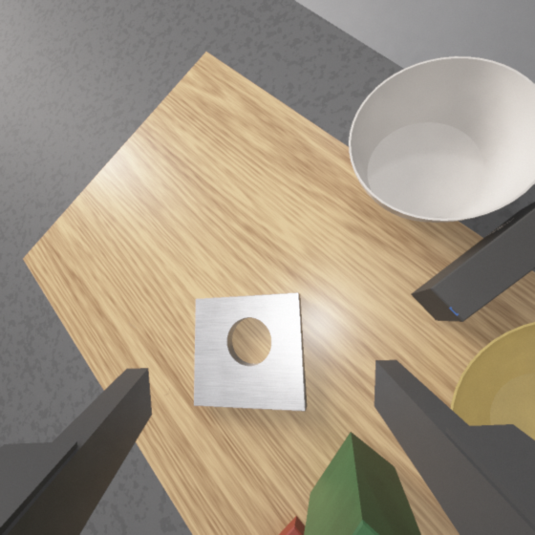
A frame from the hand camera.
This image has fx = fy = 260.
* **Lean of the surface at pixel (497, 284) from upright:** 90°
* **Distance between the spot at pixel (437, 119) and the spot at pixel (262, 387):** 9.7 in
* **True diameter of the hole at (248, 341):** 1.5 in
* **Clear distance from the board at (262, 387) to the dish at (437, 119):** 3.4 in
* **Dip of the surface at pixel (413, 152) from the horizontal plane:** 0°
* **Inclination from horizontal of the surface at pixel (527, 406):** 0°
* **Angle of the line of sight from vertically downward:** 18°
